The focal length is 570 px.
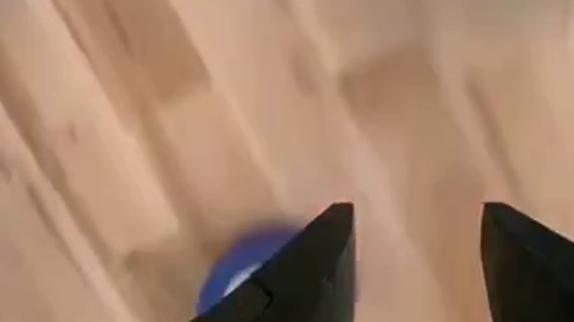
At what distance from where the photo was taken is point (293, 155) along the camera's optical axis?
23.5 centimetres

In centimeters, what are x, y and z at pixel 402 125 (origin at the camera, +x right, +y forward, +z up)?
(4.6, 22.1, 1.4)

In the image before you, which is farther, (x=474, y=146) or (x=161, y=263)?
(x=161, y=263)

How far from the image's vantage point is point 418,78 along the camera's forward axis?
21.4 cm

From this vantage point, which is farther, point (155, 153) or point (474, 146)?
point (155, 153)

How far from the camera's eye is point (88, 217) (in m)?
0.264

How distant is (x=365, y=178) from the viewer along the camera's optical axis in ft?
0.759

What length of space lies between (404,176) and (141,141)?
110 mm

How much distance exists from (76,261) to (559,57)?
0.734 ft

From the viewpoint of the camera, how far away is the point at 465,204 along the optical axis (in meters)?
0.225

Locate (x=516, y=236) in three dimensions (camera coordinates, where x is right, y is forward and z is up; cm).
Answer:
(3.5, 8.3, -1.2)

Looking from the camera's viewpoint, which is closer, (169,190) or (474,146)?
(474,146)

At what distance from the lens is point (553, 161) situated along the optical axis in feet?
0.694

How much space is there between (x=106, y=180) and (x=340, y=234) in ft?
0.615

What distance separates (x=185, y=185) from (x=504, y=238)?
18.1 centimetres

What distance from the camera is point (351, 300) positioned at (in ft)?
0.314

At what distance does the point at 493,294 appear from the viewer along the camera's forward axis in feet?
0.305
